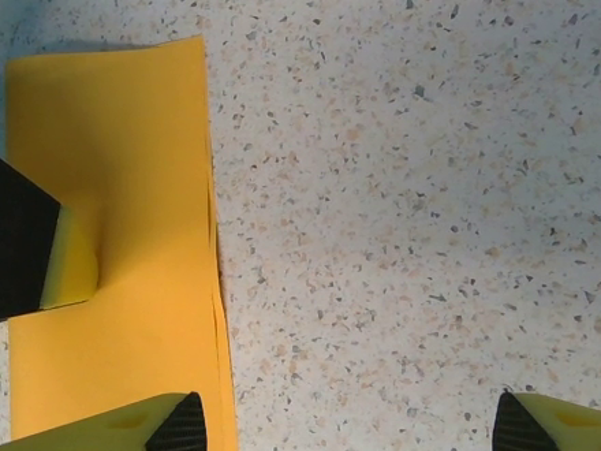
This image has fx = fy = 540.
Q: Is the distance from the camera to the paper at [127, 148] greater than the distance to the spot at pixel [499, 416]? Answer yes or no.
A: yes
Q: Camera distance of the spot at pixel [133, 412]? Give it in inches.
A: ~3.3 inches
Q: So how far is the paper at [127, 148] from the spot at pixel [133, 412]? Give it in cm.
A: ~16.4 centimeters
